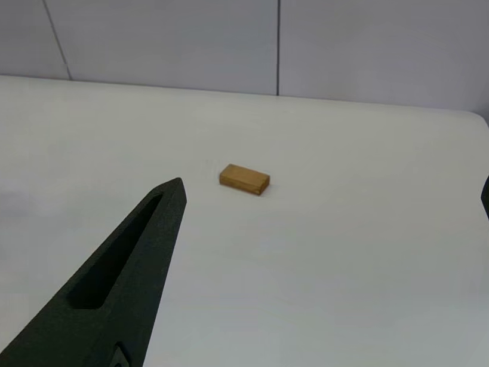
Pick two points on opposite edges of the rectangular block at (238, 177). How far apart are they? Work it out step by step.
Real size ≈ 6.1 cm
Opposite edges: (221, 172), (267, 186)
Size in the image = √((267 − 221)² + (186 − 172)²) = 48 px
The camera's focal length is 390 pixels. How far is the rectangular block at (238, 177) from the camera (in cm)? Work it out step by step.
Depth = focal length × real size ÷ size in the image = 390 × 6.1 ÷ 48 = 49.6 cm
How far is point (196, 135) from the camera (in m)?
0.577
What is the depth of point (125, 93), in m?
0.678
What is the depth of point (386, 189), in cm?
49.4
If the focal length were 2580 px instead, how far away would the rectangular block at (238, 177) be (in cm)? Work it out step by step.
Depth = focal length × real size ÷ size in the image = 2580 × 6.1 ÷ 48 = 327.9 cm
